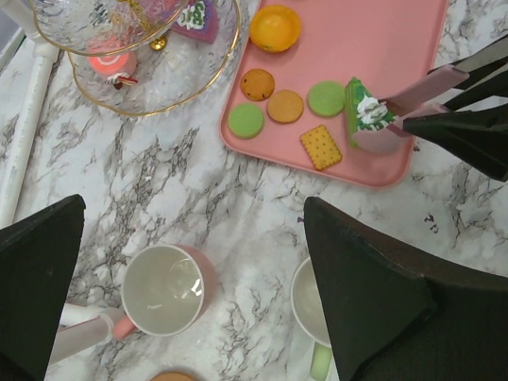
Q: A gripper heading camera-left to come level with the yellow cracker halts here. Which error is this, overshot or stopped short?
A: Overshot.
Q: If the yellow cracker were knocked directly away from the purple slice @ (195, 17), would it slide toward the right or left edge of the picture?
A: Right.
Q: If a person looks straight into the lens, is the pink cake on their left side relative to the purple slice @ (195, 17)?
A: No.
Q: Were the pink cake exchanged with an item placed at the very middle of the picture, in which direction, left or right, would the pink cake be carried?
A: Right.
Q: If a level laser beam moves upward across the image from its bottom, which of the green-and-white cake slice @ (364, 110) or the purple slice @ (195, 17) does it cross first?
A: The green-and-white cake slice.
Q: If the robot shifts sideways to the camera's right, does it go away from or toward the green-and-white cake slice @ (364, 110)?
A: Toward.
